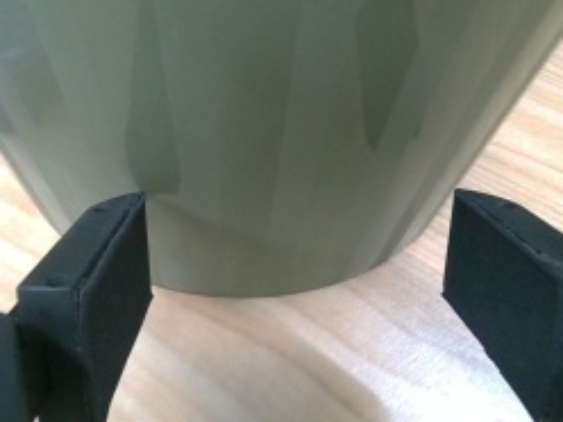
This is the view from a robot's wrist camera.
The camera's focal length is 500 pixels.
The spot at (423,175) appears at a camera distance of 11.2cm.
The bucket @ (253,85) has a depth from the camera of 8.0cm.
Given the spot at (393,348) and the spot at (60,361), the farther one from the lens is the spot at (393,348).
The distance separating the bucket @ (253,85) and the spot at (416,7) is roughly 2.7cm.
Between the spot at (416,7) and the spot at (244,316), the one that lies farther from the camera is the spot at (244,316).
